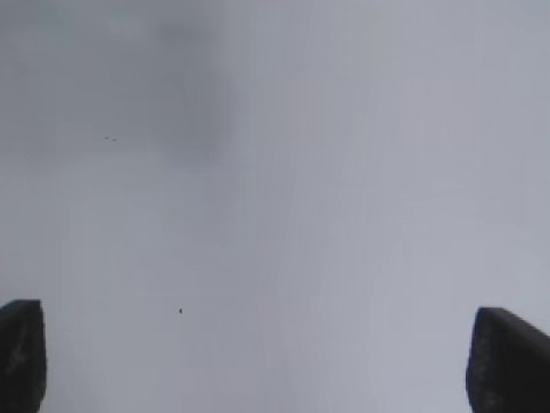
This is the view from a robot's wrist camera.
In this photo, of the spot at pixel (17,390) and the spot at pixel (493,33), the one closer to the camera is the spot at pixel (17,390).
Along the camera's viewing axis, the spot at pixel (500,339) is 11.1 cm out.
Along the camera's viewing axis, the spot at pixel (243,368) is 29.3 cm out.
The camera's distance to the spot at pixel (454,406) comes out to 29.6 cm.
The distance of the spot at pixel (17,390) from the spot at pixel (493,33) is about 26.3 cm.
The distance separating the spot at pixel (454,406) and the spot at pixel (440,60) is roughly 17.1 cm.
From the look of it, the spot at pixel (533,66) is 28.7 cm from the camera.
The estimated depth of the spot at pixel (440,60) from the camera is 28.6 cm.
